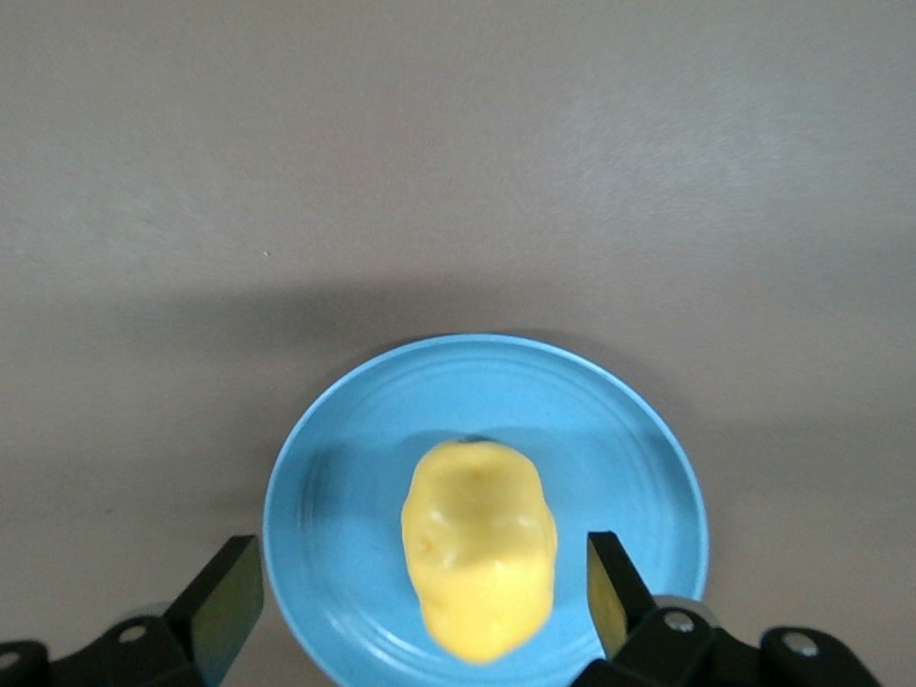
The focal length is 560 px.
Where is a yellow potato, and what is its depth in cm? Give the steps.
Pixel: (478, 530)
Edge pixels: (405, 552), (556, 552)
Size in pixels = 556 - 405 = 151 px
True size ≈ 5.8 cm
Distance = focal length × true size / size in pixels = 560 × 5.8 / 151 = 21.5 cm
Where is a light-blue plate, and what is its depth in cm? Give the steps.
Pixel: (616, 471)
Edge pixels: (265, 510), (703, 510)
Size in pixels = 703 - 265 = 438 px
True size ≈ 19.0 cm
Distance = focal length × true size / size in pixels = 560 × 19.0 / 438 = 24.3 cm
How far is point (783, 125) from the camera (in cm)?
22.3
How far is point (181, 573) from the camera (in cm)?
28.0
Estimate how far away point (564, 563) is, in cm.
25.4
